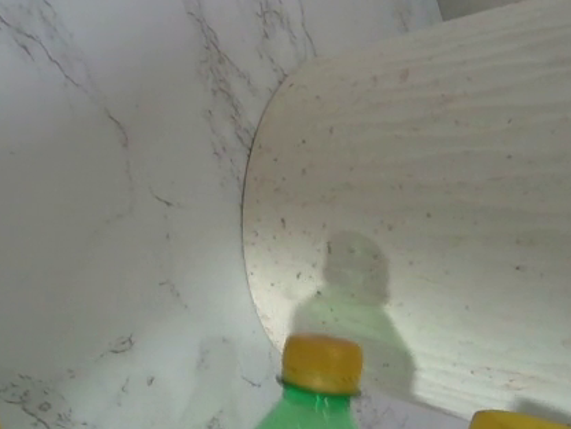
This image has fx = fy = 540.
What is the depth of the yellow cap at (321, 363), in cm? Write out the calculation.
Actual size: about 2.0 cm
Edge pixels: (318, 391), (326, 336)
Apparent size = sqrt((326 - 318)^2 + (391 - 336)^2) = 56 px
Distance from the camera = focal length * actual size / apparent size = 540 * 2.0 / 56 = 19.3 cm
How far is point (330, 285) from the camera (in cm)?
27.4
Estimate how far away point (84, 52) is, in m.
0.22
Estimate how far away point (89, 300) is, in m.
0.23
